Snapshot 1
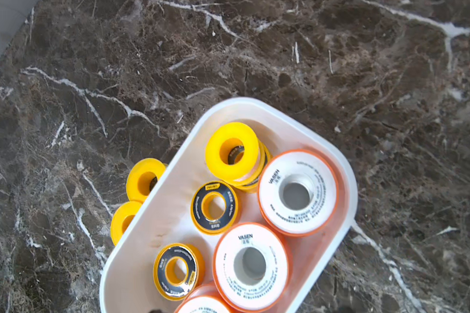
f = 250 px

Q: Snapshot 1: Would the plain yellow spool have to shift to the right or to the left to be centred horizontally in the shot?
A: right
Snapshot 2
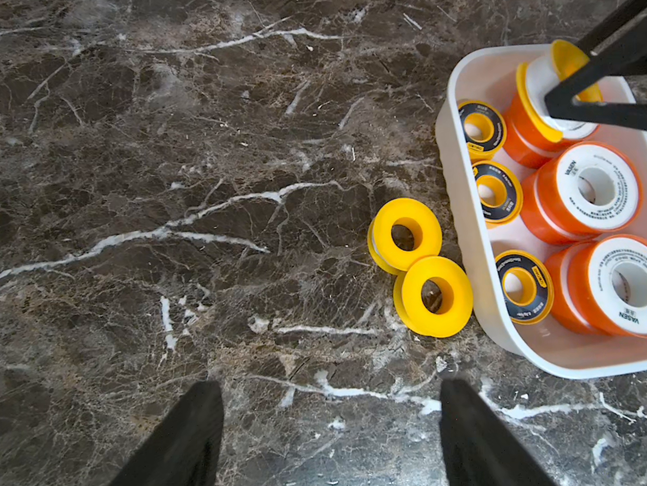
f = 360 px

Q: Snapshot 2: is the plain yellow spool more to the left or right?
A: right
